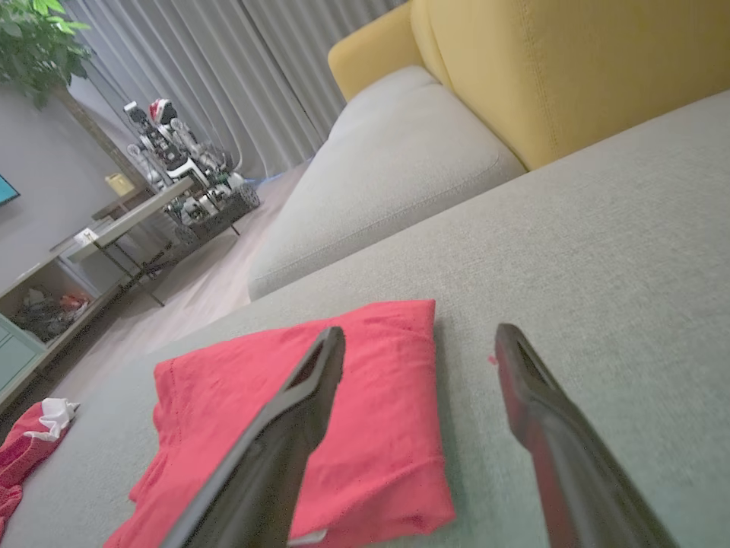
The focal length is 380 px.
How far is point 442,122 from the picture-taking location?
90.1cm

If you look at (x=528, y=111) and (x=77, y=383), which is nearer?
(x=528, y=111)

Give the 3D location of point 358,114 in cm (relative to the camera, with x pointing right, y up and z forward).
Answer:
(-2.4, 71.1, 169.7)

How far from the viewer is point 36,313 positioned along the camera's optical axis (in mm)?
2269

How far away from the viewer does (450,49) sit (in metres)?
1.038

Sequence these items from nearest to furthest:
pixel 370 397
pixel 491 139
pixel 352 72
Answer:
pixel 370 397, pixel 491 139, pixel 352 72

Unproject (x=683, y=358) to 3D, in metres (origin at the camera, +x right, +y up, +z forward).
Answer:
(0.165, -0.044, 0.174)

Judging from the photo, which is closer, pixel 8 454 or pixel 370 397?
pixel 370 397

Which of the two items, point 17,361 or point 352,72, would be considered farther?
point 352,72

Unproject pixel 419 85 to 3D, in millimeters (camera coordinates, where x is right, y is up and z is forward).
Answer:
(240, 826, 1632)

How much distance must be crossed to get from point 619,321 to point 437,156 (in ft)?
1.880

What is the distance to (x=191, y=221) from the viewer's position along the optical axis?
2918 millimetres

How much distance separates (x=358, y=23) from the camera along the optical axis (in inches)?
124.69

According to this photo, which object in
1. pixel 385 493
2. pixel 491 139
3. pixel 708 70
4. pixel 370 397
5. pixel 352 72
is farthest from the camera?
pixel 352 72

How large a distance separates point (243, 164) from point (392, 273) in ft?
12.419

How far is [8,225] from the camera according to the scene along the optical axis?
2.412 m

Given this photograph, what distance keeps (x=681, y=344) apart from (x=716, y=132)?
0.266 metres

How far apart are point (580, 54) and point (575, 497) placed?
554 mm

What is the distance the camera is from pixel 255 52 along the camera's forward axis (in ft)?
10.909

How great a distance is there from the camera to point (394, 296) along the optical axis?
356 mm

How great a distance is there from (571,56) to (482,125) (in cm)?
36.5

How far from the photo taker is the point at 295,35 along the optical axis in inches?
127.68

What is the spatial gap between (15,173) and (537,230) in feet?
10.803
